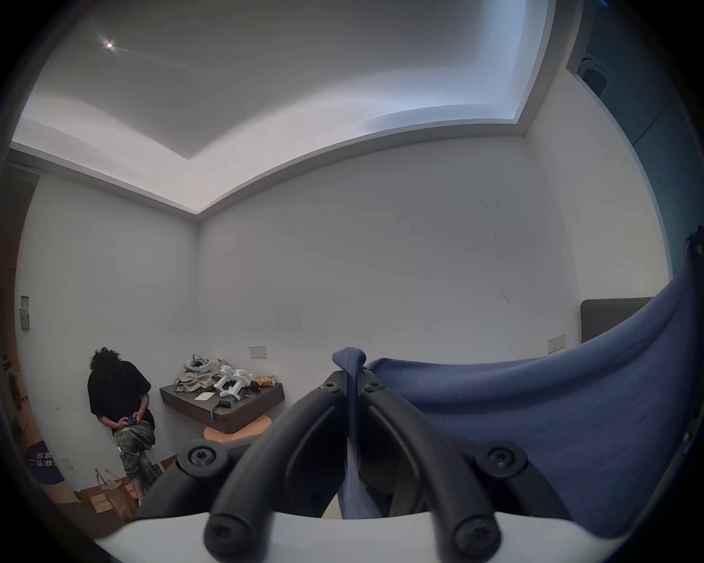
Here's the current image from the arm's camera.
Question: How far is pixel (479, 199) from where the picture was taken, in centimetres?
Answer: Estimated at 115.4 centimetres.

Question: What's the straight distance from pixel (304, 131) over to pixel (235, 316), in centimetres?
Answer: Best guess: 169.4 centimetres.

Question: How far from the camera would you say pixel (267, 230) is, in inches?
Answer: Looks like 61.3 inches.

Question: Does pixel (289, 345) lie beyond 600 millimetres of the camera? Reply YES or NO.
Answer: YES

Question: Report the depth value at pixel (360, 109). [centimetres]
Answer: Estimated at 128.2 centimetres.

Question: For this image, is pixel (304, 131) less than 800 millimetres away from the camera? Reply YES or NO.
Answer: NO

